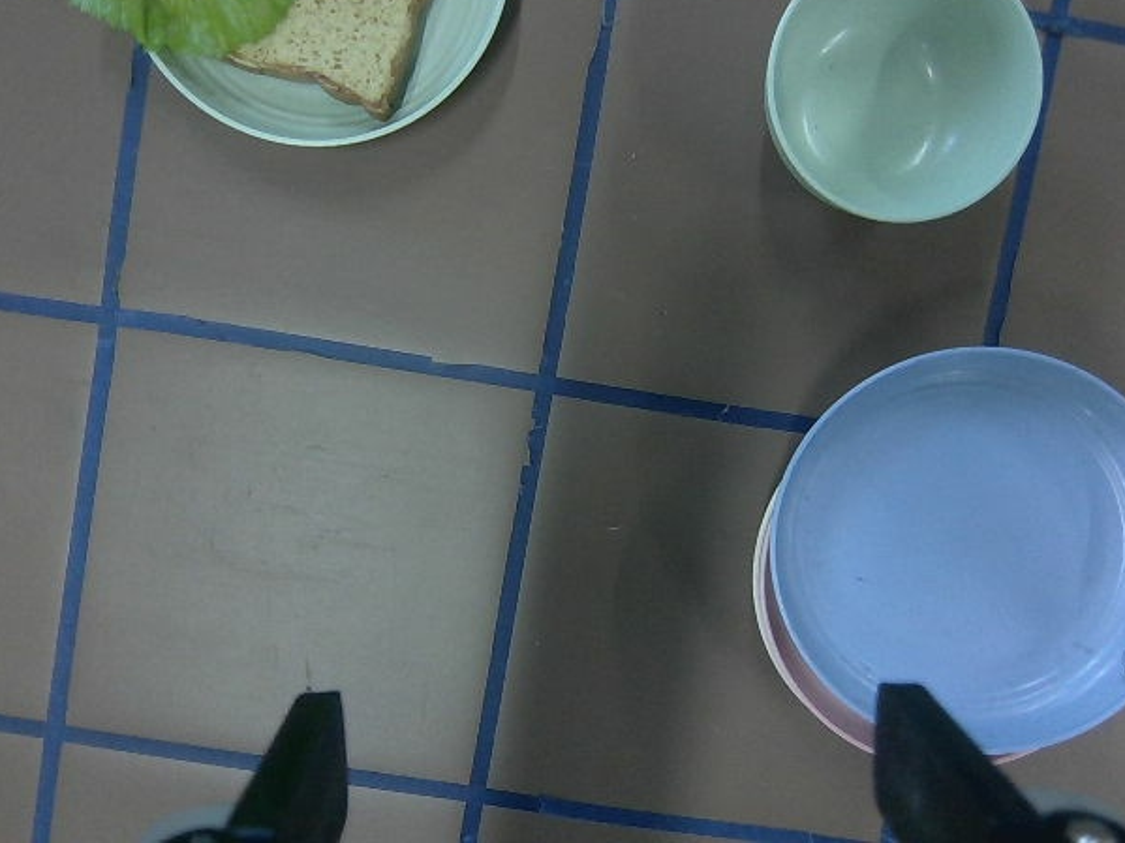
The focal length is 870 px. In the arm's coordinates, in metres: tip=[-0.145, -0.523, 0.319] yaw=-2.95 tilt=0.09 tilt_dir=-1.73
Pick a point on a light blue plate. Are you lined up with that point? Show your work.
Light blue plate: pixel (955, 522)
Going straight down, the gripper lands at: (546, 481)
Error right in the picture ≈ 0.229 m
Error up in the picture ≈ -0.026 m
Picture right, in the arm's axes = (cos(yaw), sin(yaw)) = (cos(-2.95), sin(-2.95)) = (-0.982, -0.190)
Picture up, in the arm's axes = (-sin(yaw), cos(yaw)) = (0.190, -0.982)
Move = error right * picture right + error up * picture up = 0.229 * (-0.982, -0.190) + (-0.026) * (0.190, -0.982) = (-0.230, -0.018) m
New position = tip + move = (-0.145, -0.523) + (-0.230, -0.018) = (-0.375, -0.541) m
Distance to move = sqrt((-0.230)^2 + (-0.018)^2) = 0.231 m
Lined up (within 0.02 m)? 0.231 >= 0.02, so no
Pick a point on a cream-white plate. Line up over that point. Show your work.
Cream-white plate: pixel (288, 111)
Going straight down, the gripper lands at: (546, 481)
Error right in the picture ≈ -0.134 m
Error up in the picture ≈ 0.203 m
Picture right, in the arm's axes = (cos(yaw), sin(yaw)) = (cos(-2.95), sin(-2.95)) = (-0.982, -0.190)
Picture up, in the arm's axes = (-sin(yaw), cos(yaw)) = (0.190, -0.982)
Move = error right * picture right + error up * picture up = -0.134 * (-0.982, -0.190) + 0.203 * (0.190, -0.982) = (0.170, -0.174) m
New position = tip + move = (-0.145, -0.523) + (0.170, -0.174) = (0.025, -0.697) m
Distance to move = sqrt(0.170^2 + (-0.174)^2) = 0.243 m
Lined up before the move (within 0.02 m)? 0.243 >= 0.02, so no
